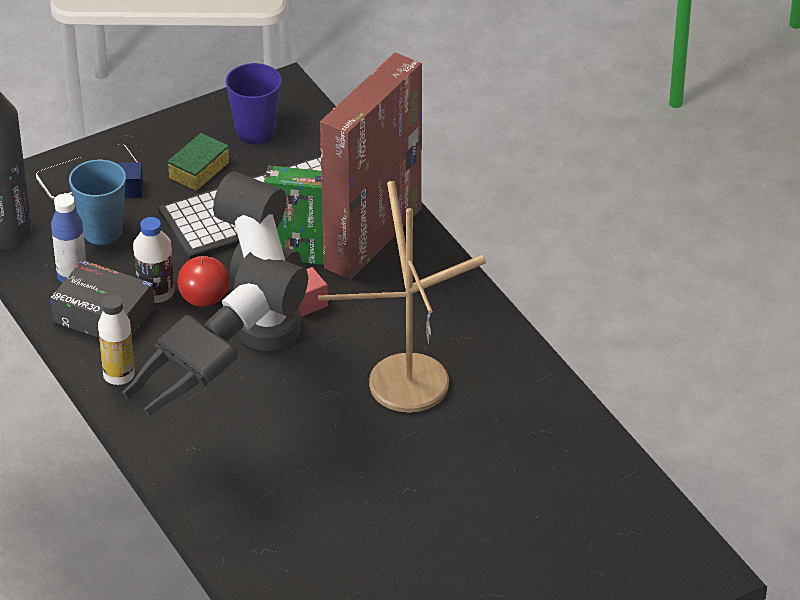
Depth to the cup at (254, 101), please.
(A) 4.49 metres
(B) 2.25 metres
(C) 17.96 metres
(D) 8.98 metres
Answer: A
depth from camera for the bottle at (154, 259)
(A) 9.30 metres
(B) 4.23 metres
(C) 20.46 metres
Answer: B
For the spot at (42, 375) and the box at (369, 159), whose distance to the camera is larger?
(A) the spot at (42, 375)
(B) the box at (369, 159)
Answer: A
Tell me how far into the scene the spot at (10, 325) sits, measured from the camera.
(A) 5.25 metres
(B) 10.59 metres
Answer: A
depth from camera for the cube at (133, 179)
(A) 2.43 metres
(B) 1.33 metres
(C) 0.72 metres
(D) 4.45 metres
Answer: D
